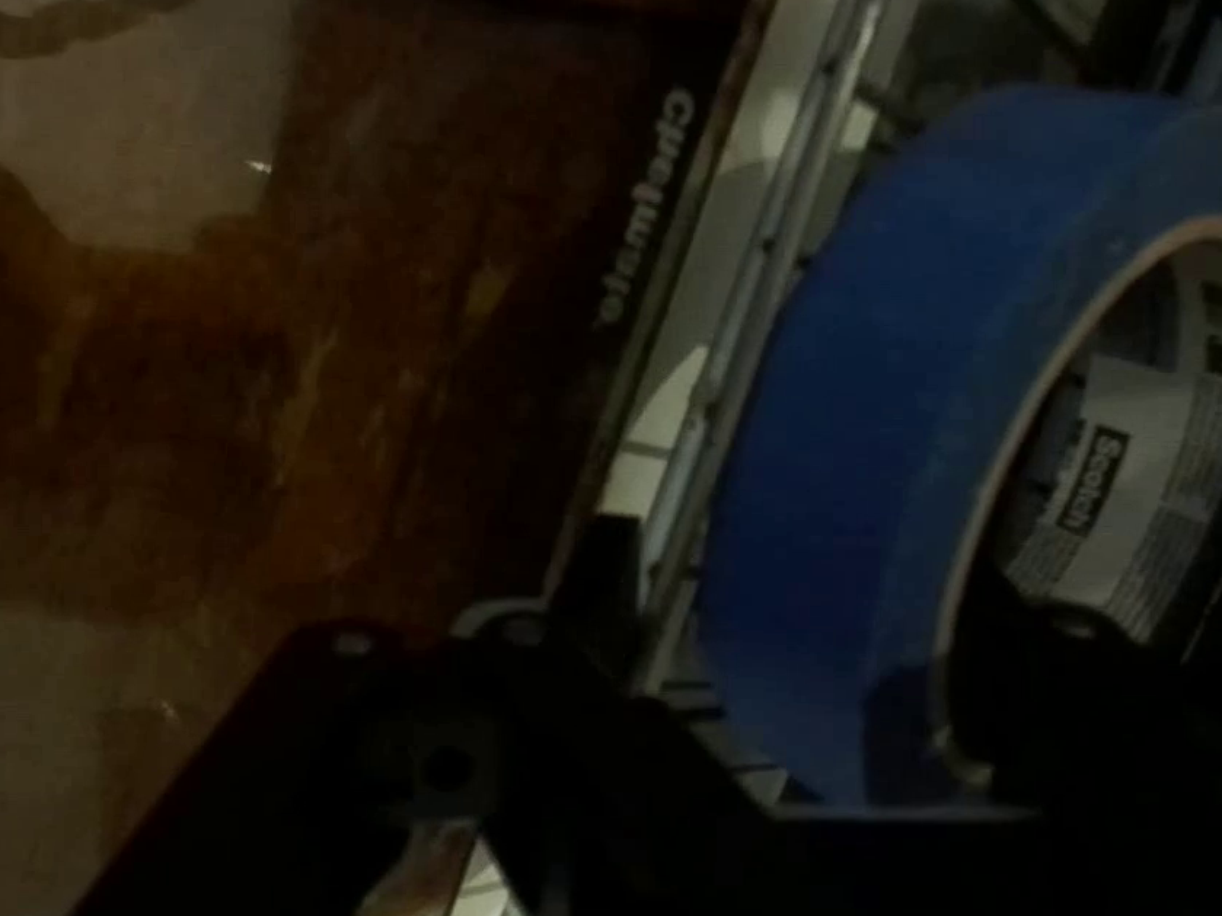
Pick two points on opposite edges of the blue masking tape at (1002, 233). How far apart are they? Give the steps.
Physical size ≈ 9.8 cm
Edges: (737, 725), (1194, 107)
Size in pixels = √((1194 − 737)² + (725 − 107)²) = 769 px
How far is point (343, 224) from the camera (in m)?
0.166
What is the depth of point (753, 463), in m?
0.134
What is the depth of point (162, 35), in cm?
14.2
